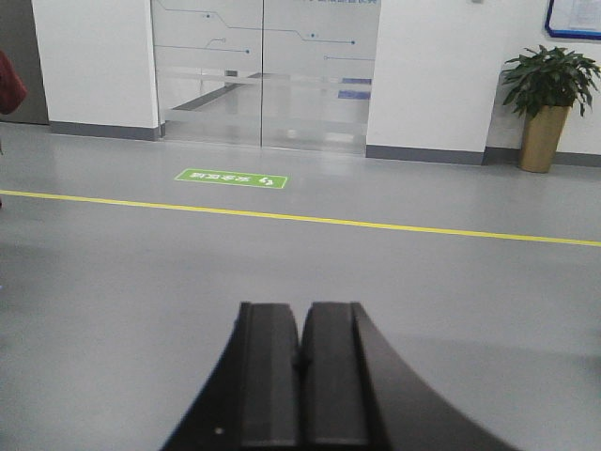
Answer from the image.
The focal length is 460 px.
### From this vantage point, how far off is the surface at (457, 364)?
About 5.0 feet

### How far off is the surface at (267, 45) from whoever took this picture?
About 12.5 feet

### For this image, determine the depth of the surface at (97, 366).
About 4.7 feet

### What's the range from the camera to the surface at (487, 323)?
About 5.7 feet

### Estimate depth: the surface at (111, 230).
About 7.7 feet

